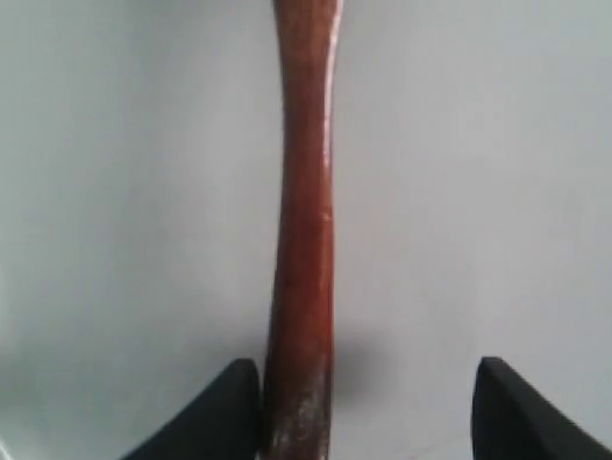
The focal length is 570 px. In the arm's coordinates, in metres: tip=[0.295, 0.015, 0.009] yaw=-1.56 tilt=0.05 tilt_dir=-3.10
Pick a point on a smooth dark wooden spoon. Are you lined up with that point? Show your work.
Smooth dark wooden spoon: at (298, 373)
Where the gripper would land: (366, 361)
Error right in the image ~ -0.013 m
Error up in the image ~ 0.013 m, ignoring height (the point only appears below the landing spot because of the viewpoint)
Image right, in the arm's axes = (cos(yaw), sin(yaw)) = (cos(-1.56), sin(-1.56)) = (0.011, -1.000)
Image up, in the arm's axes = (-sin(yaw), cos(yaw)) = (1.000, 0.011)
Move = error right * image right + error up * image up = -0.013 * (0.011, -1.000) + 0.013 * (1.000, 0.011) = (0.013, 0.013) m
Target = tip + move = (0.295, 0.015) + (0.013, 0.013) = (0.308, 0.028) m
Distance to move = sqrt(0.013**2 + 0.013**2) = 0.018 m
Lined up (within 0.02 m)? 0.018 < 0.02, so yes
